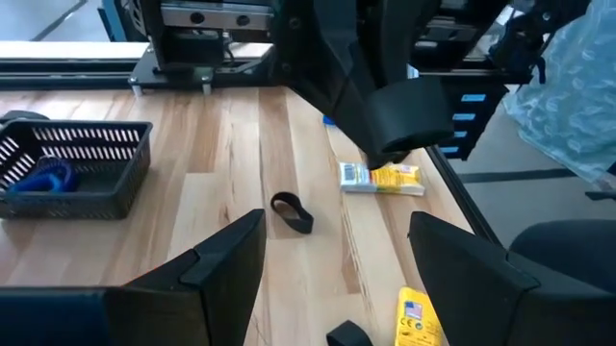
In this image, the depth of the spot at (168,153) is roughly 398 mm.
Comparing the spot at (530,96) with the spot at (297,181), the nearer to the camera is the spot at (297,181).
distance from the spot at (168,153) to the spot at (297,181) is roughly 171 mm
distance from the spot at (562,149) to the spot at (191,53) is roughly 2172 mm
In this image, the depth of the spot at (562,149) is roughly 1740 mm.
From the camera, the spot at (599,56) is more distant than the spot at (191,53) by 1330 mm.
